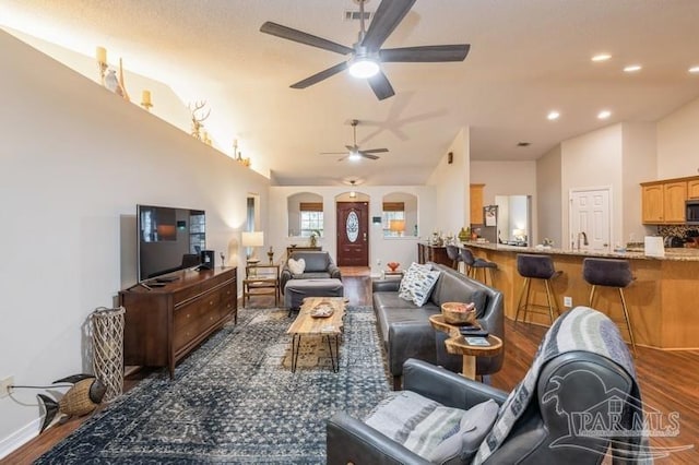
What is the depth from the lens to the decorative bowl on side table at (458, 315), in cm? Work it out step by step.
Edges: (441, 313), (476, 313)
Real span across the line of sight ≈ 23.0 cm
Apparent span = 476 − 441 = 35 px
Focal length ≈ 330 px
Distance = focal length × real span ÷ apparent span = 330 × 23.0 ÷ 35 = 216.9 cm
